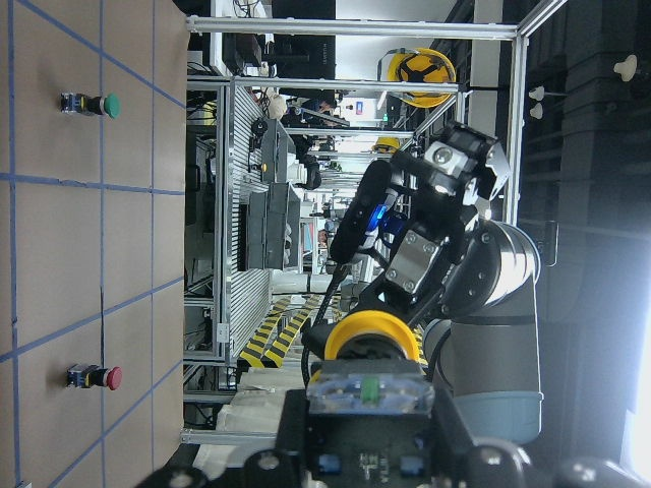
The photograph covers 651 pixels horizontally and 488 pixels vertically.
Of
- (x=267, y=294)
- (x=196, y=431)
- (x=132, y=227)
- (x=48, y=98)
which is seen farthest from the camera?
(x=267, y=294)

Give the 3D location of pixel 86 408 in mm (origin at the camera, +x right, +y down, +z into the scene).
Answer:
(-435, 293, 848)

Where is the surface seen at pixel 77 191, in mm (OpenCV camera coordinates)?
(-420, -91, 791)

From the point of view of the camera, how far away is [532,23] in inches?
49.46

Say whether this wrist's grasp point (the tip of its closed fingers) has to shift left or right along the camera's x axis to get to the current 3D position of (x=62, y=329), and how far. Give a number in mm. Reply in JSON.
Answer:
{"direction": "left", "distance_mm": 442}

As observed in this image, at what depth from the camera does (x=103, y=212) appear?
0.880m

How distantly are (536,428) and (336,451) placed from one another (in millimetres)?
324

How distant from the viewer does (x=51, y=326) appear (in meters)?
0.730

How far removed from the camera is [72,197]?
0.778 m

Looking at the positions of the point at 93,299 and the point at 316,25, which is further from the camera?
the point at 316,25

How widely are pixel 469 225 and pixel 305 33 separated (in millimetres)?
1223

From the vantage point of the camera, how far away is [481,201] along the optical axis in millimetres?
250

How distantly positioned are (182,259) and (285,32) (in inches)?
27.50

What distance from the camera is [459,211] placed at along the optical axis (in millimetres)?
241

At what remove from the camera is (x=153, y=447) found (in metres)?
1.172

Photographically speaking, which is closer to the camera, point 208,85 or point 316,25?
point 316,25

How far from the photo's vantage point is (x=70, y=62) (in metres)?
0.752

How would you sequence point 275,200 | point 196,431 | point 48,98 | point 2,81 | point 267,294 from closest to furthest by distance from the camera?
point 2,81, point 48,98, point 196,431, point 275,200, point 267,294

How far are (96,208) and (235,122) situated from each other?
1170mm

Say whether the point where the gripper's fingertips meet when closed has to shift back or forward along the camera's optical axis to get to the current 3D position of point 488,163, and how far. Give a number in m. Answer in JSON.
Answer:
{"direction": "forward", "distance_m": 0.070}

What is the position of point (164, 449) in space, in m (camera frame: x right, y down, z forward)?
(-0.437, 0.544, 1.256)

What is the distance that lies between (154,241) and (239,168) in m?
1.004

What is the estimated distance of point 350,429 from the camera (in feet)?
0.437

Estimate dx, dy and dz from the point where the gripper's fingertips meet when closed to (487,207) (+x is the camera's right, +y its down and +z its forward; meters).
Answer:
(0.076, -0.079, 0.103)

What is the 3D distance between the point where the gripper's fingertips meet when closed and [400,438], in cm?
2.9

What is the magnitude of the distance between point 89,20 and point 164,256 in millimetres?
574

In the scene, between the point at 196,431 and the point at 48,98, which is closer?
the point at 48,98
